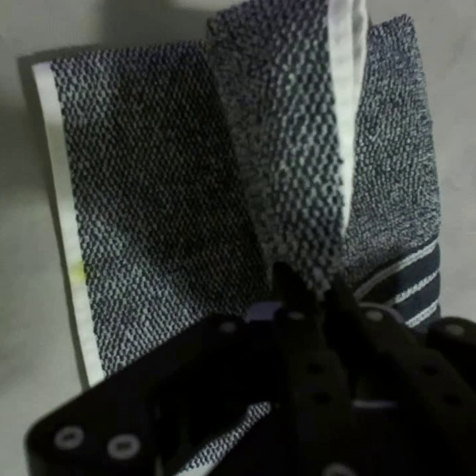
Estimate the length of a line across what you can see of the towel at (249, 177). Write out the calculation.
True size ≈ 22.6 cm
Opposite edges: (59, 212), (432, 145)
Size in pixels = √((432 − 59)² + (212 − 145)²) = 379 px
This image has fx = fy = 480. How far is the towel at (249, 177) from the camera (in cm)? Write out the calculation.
Depth = focal length × true size / size in pixels = 480 × 22.6 / 379 = 28.6 cm
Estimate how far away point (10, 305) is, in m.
0.248
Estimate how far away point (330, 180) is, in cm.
15.0
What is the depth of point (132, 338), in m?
0.259
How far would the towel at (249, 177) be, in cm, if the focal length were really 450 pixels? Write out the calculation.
Depth = focal length × true size / size in pixels = 450 × 22.6 / 379 = 26.8 cm
